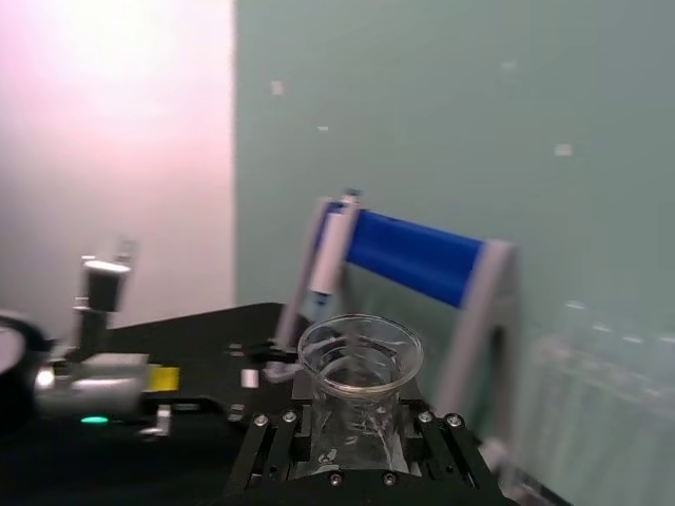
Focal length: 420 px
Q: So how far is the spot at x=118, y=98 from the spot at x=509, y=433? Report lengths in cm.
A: 94.5 centimeters
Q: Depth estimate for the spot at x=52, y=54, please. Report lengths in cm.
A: 80.4 centimeters
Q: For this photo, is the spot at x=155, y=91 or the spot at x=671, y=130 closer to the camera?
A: The spot at x=671, y=130
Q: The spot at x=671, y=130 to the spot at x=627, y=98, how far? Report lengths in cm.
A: 4.6 centimeters
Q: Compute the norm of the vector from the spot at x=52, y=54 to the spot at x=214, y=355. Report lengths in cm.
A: 76.4 centimeters
